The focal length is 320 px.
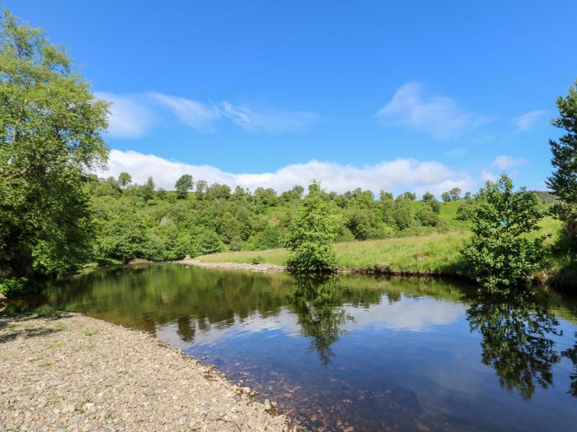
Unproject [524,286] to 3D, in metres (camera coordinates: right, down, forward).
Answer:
(22.71, 6.82, 30.62)

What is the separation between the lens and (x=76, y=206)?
123 ft

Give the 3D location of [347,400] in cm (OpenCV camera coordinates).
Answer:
(224, 702, 1211)

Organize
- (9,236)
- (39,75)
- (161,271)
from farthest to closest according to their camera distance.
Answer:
(161,271) > (9,236) > (39,75)

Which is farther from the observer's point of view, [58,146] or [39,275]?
[39,275]

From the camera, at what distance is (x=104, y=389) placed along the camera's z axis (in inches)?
457

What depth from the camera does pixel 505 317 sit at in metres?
22.2

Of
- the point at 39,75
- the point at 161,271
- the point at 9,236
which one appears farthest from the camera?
the point at 161,271

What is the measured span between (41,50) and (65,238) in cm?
1871

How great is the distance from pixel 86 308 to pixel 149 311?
755 centimetres

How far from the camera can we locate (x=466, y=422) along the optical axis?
10.3m

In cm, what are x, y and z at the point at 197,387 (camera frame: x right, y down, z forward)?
(-360, 677, 1258)

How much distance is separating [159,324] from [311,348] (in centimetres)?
1353

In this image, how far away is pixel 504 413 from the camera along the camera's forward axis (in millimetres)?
10805

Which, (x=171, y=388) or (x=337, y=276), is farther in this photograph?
(x=337, y=276)

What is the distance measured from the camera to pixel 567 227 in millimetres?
32219

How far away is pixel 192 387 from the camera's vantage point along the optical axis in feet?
41.1

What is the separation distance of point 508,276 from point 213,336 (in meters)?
26.8

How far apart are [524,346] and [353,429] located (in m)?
12.0

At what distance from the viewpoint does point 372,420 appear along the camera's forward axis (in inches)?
421

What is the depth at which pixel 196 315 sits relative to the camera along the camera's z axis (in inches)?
1100

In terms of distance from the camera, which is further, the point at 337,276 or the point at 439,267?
the point at 337,276

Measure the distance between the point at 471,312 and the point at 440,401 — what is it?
49.5ft
